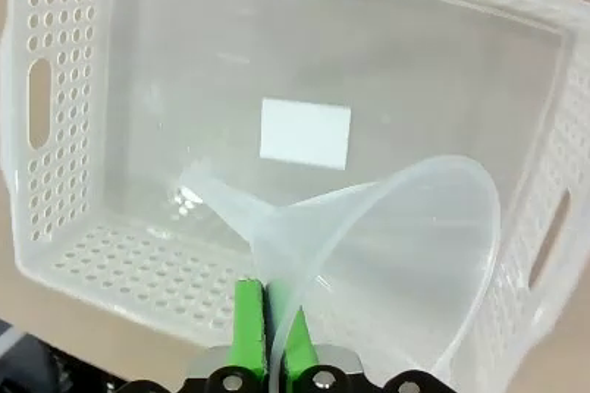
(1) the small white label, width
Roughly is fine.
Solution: Roughly 4 centimetres.
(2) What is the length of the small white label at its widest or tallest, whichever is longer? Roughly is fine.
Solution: Roughly 5 centimetres.
